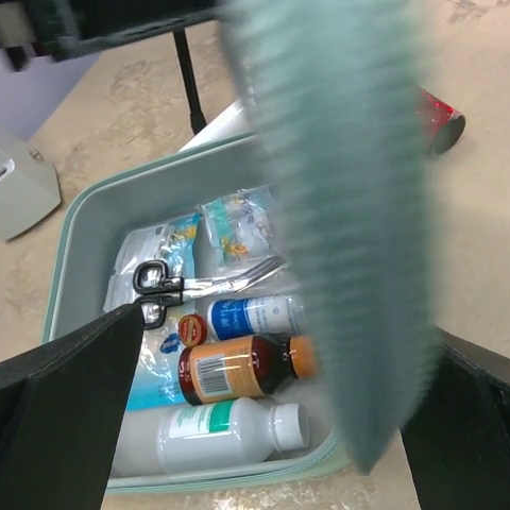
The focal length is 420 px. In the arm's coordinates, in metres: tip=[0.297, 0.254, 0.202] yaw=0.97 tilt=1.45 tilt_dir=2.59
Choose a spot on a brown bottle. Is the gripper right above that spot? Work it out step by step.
Brown bottle: at (248, 366)
Going straight down, the gripper lands at: (351, 416)
Error right in the picture: about -0.058 m
Error up in the picture: about 0.027 m
Picture right, in the arm's axes = (cos(yaw), sin(yaw)) = (cos(0.97), sin(0.97)) = (0.565, 0.825)
Picture up, in the arm's axes = (-sin(yaw), cos(yaw)) = (-0.825, 0.565)
Move = error right * picture right + error up * picture up = -0.058 * (0.565, 0.825) + 0.027 * (-0.825, 0.565) = (-0.055, -0.033) m
Target = tip + move = (0.297, 0.254) + (-0.055, -0.033) = (0.242, 0.221) m
Distance to move = sqrt((-0.055)^2 + (-0.033)^2) = 0.064 m
Lined up (within 0.02 m)? 0.064 >= 0.02, so no
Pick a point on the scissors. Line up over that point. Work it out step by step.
Scissors: at (160, 291)
Going straight down, the gripper lands at: (351, 416)
Error right in the picture: about -0.139 m
Error up in the picture: about 0.101 m
Picture right, in the arm's axes = (cos(yaw), sin(yaw)) = (cos(0.97), sin(0.97)) = (0.565, 0.825)
Picture up, in the arm's axes = (-sin(yaw), cos(yaw)) = (-0.825, 0.565)
Move = error right * picture right + error up * picture up = -0.139 * (0.565, 0.825) + 0.101 * (-0.825, 0.565) = (-0.162, -0.058) m
Target = tip + move = (0.297, 0.254) + (-0.162, -0.058) = (0.135, 0.196) m
Distance to move = sqrt((-0.162)^2 + (-0.058)^2) = 0.172 m
Already lined up (within 0.02 m)? 0.172 >= 0.02, so no
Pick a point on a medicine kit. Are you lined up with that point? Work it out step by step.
Medicine kit: at (189, 215)
Going straight down, the gripper lands at: (351, 416)
Error right in the picture: about -0.125 m
Error up in the picture: about 0.184 m
Picture right, in the arm's axes = (cos(yaw), sin(yaw)) = (cos(0.97), sin(0.97)) = (0.565, 0.825)
Picture up, in the arm's axes = (-sin(yaw), cos(yaw)) = (-0.825, 0.565)
Move = error right * picture right + error up * picture up = -0.125 * (0.565, 0.825) + 0.184 * (-0.825, 0.565) = (-0.222, 0.001) m
Target = tip + move = (0.297, 0.254) + (-0.222, 0.001) = (0.075, 0.255) m
Distance to move = sqrt((-0.222)^2 + 0.001^2) = 0.222 m
Lined up (within 0.02 m)? 0.222 >= 0.02, so no
